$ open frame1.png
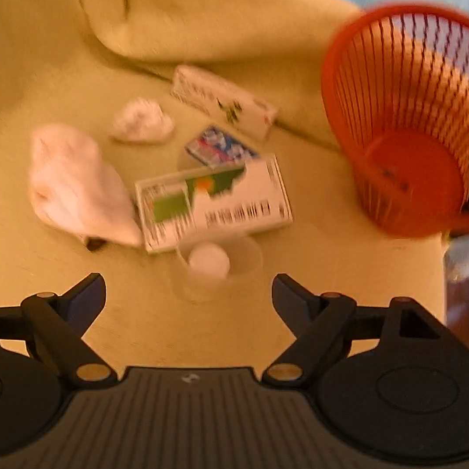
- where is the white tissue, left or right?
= left
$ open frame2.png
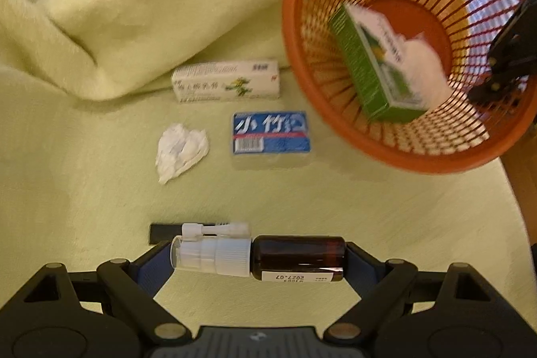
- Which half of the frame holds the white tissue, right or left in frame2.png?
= left
